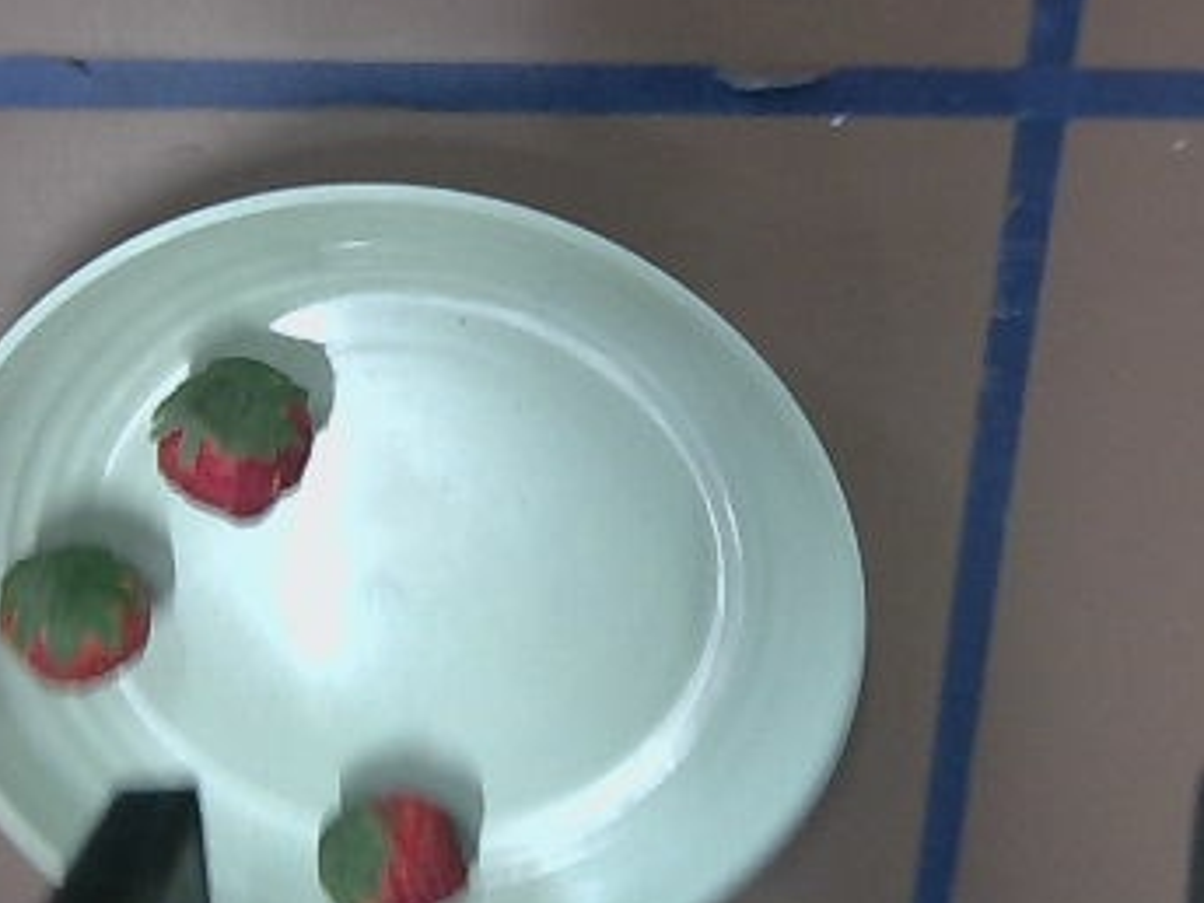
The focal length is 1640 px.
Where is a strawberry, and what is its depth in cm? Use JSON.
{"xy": [236, 428], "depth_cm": 31.5}
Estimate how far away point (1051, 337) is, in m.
0.340
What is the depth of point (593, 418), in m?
0.341
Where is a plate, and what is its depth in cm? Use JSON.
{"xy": [554, 579], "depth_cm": 35.8}
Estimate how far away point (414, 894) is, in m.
0.366
